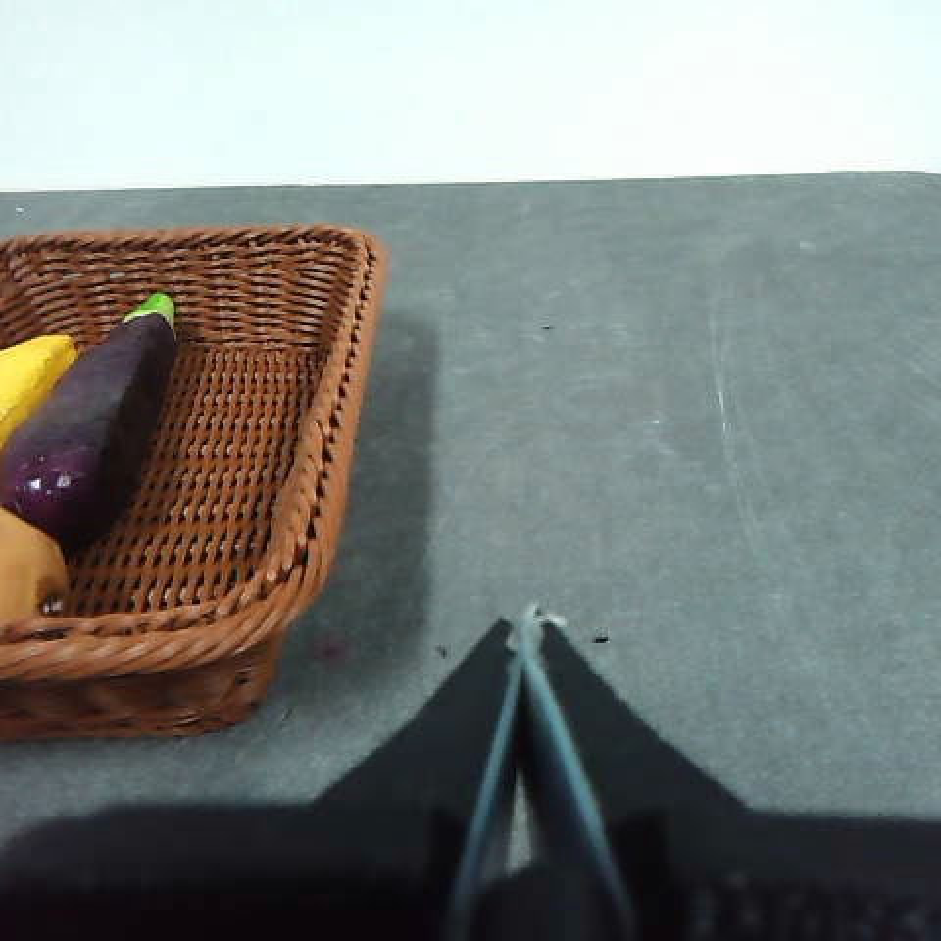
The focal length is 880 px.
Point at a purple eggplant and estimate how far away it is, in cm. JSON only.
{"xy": [67, 469], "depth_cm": 28.6}
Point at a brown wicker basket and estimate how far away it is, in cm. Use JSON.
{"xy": [161, 647], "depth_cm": 21.4}
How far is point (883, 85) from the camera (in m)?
0.677
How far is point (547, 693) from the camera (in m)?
0.101
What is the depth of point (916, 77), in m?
0.674
